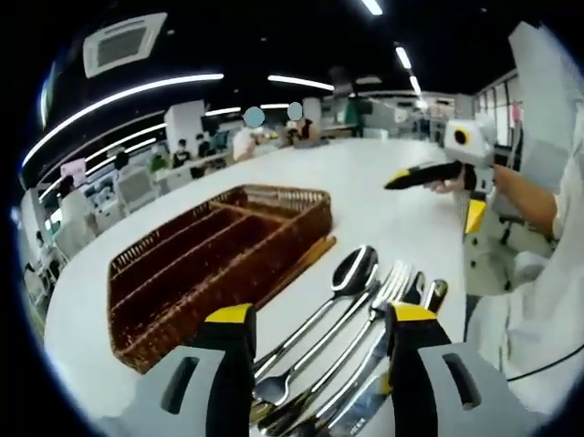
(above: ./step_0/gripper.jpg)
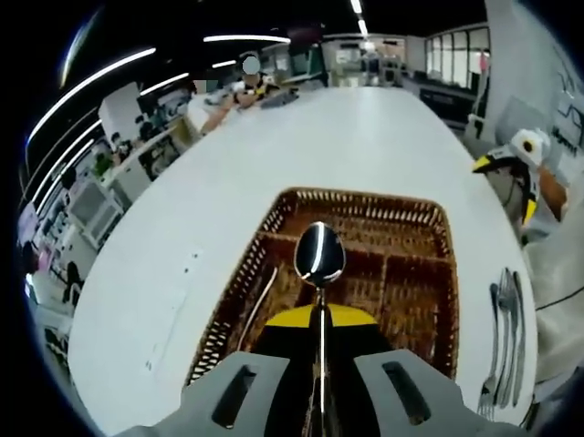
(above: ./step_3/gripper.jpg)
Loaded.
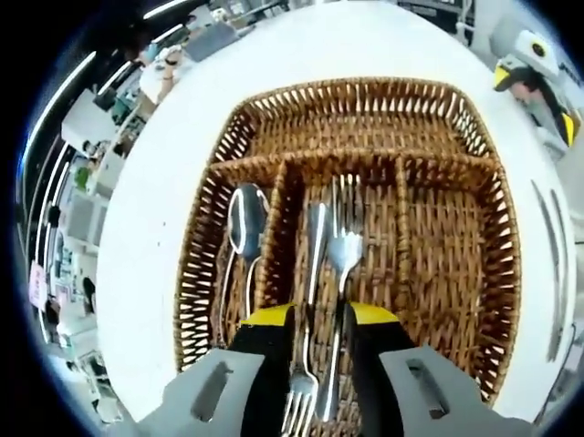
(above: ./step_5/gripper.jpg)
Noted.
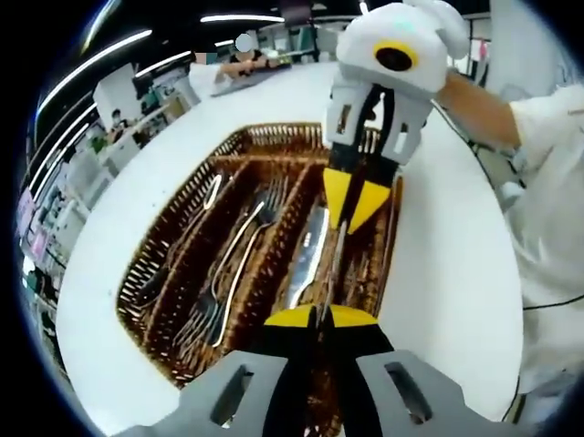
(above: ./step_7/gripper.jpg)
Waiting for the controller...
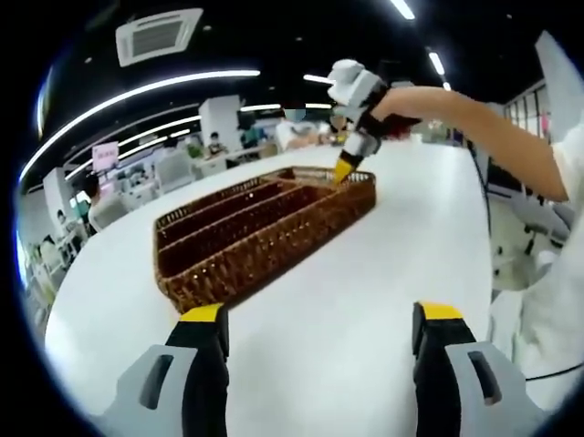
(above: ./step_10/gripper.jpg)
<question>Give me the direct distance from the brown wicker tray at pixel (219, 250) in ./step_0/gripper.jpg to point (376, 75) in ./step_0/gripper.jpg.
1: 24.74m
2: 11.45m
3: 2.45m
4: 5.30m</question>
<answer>4</answer>
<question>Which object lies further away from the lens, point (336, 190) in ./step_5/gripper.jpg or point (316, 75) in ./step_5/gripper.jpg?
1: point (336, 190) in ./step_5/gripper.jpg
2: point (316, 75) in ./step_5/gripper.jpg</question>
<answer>2</answer>
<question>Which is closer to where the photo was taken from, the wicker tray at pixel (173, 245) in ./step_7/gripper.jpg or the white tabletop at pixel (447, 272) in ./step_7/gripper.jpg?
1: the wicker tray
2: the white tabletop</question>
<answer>2</answer>
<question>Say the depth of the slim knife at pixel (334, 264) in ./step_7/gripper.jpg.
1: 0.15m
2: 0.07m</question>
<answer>1</answer>
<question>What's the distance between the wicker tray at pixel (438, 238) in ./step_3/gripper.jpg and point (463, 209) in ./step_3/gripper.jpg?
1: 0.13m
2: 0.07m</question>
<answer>1</answer>
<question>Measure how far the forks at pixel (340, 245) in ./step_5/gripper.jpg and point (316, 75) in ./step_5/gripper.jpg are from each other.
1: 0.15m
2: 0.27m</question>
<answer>2</answer>
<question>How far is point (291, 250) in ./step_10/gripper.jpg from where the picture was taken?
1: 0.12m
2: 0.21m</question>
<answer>2</answer>
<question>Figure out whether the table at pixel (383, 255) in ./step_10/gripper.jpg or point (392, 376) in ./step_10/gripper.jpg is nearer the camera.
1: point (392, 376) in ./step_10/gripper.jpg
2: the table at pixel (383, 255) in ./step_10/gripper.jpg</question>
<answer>1</answer>
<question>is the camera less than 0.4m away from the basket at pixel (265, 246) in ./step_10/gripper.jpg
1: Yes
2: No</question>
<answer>1</answer>
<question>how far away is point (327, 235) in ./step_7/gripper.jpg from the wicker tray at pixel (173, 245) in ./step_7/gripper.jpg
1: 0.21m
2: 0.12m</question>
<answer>1</answer>
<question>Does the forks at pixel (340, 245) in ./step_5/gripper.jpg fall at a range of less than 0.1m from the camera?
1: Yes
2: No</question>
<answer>2</answer>
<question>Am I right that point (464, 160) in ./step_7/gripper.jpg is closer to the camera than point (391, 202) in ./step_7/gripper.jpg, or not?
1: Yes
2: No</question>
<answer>2</answer>
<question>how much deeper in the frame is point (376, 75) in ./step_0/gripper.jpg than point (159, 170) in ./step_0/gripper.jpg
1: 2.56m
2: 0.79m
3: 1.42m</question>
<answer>3</answer>
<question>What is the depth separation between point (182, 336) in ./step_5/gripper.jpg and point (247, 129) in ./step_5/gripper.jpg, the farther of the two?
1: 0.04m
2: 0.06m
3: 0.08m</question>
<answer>3</answer>
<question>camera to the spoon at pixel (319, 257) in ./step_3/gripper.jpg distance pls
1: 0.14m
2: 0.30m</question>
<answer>1</answer>
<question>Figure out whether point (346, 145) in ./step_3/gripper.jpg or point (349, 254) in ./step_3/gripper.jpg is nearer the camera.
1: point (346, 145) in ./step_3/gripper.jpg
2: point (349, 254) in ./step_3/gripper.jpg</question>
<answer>2</answer>
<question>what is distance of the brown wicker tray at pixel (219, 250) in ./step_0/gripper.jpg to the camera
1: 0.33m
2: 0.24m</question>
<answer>2</answer>
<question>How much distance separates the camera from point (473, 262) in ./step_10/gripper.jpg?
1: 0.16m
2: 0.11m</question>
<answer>1</answer>
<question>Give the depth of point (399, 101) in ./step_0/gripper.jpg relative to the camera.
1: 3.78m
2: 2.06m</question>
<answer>1</answer>
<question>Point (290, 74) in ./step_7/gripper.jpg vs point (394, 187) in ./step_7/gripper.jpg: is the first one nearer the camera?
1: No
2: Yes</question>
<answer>1</answer>
